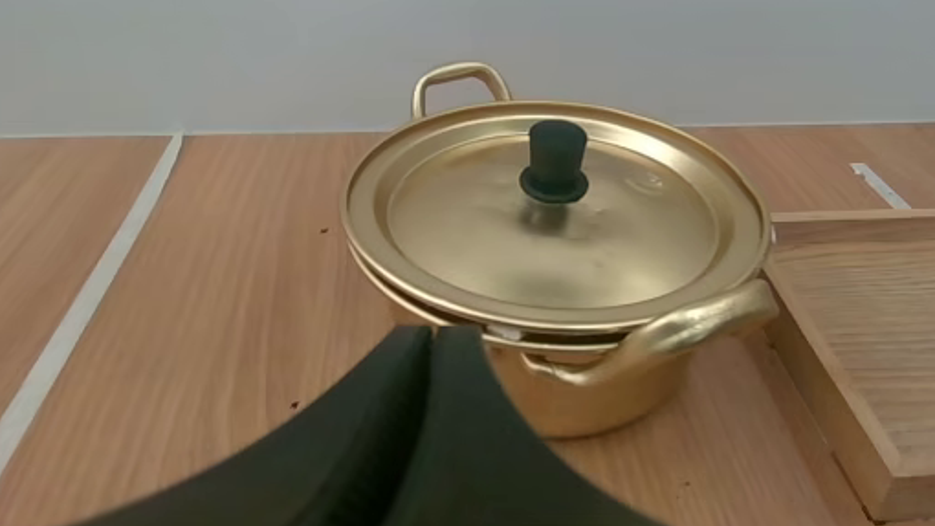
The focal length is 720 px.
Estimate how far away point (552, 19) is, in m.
0.466
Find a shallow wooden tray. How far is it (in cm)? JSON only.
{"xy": [930, 330], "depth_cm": 32.5}
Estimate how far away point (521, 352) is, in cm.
23.1
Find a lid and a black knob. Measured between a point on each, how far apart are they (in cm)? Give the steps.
Lid: at (547, 217), depth ≈ 27.4 cm
Black knob: at (550, 180), depth ≈ 28.2 cm
Offset in the image plane ≈ 1.4 cm
Depth offset = 28.2 − 27.4 = 0.8 cm
Straight-line distance = √(offset in the image plane² + depth offset²) = √(1.4² + 0.8²) = 1.6 cm
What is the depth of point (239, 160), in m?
0.455
